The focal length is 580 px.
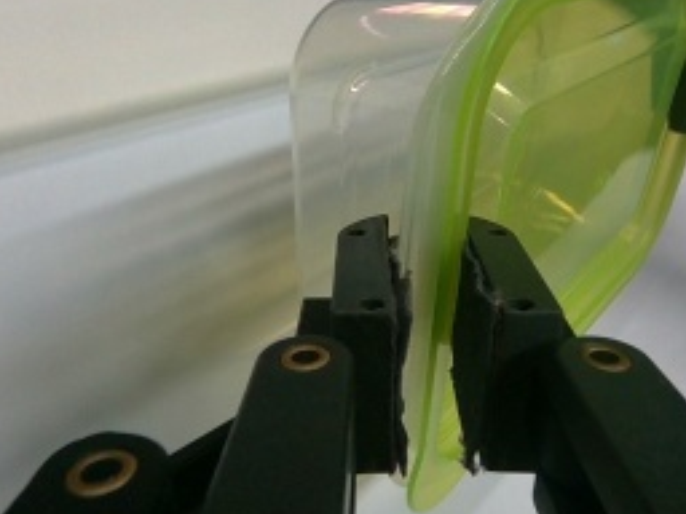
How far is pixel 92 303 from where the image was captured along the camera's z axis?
0.550ft

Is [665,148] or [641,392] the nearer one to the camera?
[641,392]

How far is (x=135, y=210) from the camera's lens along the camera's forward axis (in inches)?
7.50

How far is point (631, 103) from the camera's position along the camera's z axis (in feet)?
0.579

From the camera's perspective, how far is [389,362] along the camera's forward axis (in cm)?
7.9

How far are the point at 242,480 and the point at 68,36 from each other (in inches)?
7.80

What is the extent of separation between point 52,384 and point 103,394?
0.013m

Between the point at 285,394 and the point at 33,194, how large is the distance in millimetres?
149

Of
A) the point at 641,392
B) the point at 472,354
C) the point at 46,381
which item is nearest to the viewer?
the point at 641,392

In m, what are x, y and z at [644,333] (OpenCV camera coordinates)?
(0.131, 0.033, 0.247)

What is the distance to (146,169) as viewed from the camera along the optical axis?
20.1cm

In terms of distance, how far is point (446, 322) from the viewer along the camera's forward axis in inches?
3.88

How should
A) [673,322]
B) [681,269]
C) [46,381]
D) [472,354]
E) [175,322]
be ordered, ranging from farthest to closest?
[681,269], [673,322], [175,322], [46,381], [472,354]

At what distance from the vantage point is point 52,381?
0.152 meters

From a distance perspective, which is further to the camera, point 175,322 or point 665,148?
point 665,148

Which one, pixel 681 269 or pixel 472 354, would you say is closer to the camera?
pixel 472 354

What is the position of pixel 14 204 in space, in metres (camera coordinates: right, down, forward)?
(-0.097, -0.016, 0.176)

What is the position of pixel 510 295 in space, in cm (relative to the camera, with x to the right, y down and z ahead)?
(2.3, 0.5, 8.0)

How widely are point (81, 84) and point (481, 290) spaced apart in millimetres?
165

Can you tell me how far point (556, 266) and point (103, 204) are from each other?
152 millimetres

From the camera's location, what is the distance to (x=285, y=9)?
26.3cm

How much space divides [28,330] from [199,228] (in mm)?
60

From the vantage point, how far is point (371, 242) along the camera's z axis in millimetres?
100
